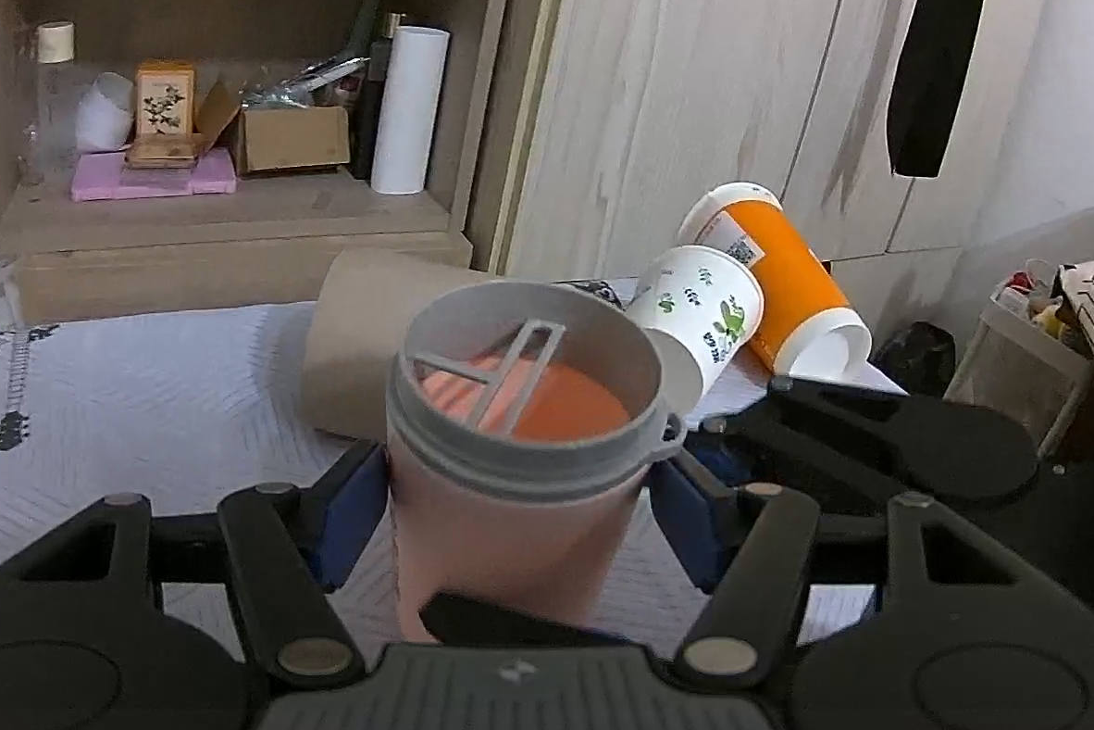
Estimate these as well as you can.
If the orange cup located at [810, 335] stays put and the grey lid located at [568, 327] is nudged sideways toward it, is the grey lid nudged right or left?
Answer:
right
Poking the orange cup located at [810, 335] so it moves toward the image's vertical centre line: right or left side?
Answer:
right
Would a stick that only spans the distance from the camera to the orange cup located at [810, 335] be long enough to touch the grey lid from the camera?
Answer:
yes
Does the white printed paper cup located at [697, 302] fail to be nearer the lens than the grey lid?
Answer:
yes
